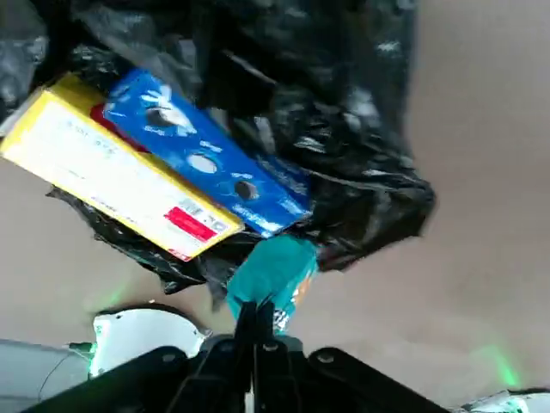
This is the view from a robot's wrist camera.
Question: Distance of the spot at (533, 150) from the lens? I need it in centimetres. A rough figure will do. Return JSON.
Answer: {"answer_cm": 33}

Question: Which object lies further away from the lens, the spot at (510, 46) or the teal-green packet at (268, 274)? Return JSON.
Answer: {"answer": "spot at (510, 46)"}

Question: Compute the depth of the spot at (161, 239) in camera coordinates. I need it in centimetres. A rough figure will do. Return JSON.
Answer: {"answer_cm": 36}

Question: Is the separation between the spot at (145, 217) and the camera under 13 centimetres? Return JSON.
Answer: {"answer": false}

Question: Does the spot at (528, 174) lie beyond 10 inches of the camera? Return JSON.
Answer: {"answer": true}

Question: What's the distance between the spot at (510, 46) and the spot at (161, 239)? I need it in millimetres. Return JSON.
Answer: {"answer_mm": 362}

